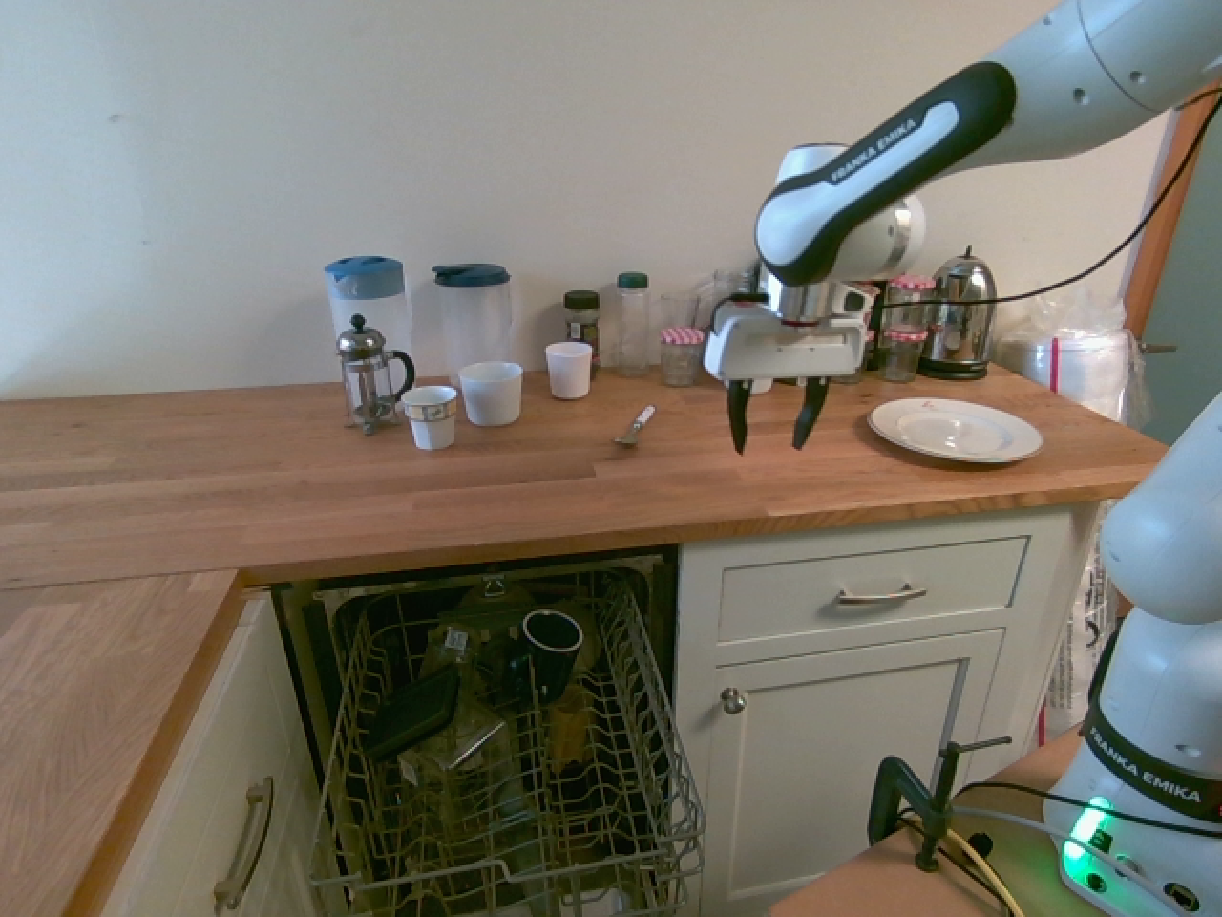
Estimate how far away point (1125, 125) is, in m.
0.561
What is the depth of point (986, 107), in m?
0.568
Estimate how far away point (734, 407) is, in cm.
91.6
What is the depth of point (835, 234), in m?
0.677
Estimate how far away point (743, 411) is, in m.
0.905
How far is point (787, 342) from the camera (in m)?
0.883
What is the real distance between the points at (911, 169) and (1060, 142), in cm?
10.5
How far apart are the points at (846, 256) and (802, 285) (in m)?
0.046
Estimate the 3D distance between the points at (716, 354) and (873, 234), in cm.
21.2
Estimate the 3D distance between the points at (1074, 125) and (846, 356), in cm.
37.9
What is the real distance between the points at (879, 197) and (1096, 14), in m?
0.180
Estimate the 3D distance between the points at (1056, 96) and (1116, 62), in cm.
3.9
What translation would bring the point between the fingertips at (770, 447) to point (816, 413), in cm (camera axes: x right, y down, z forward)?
5.4, -4.2, -1.0
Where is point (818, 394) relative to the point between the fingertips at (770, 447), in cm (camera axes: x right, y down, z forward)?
5.4, -6.5, -2.1
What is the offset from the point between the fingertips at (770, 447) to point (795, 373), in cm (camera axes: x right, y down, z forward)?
1.8, -8.7, -5.3
